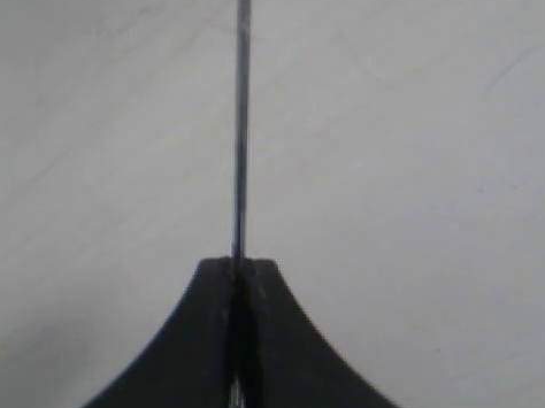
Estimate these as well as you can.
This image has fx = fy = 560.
Q1. what is distance between point x=400, y=197 and point x=321, y=77
Answer in inches.
A1. 1.5 inches

Q2. How far does point x=192, y=264 sit from point x=56, y=29, in inches?
A2. 3.1 inches

Q3. Distance, point x=445, y=46 to point x=143, y=49, in inches?
A3. 3.0 inches

Q4. How far is point x=445, y=46 from where the picture was taken, in inches?
A4. 5.4 inches

Q5. I need the depth offset of point x=192, y=264 relative to point x=321, y=77, please. Answer in inches.
A5. 1.1 inches

Q6. Work out how far point x=56, y=29 is from the camera's viewpoint. Answer in inches.
A6. 5.8 inches

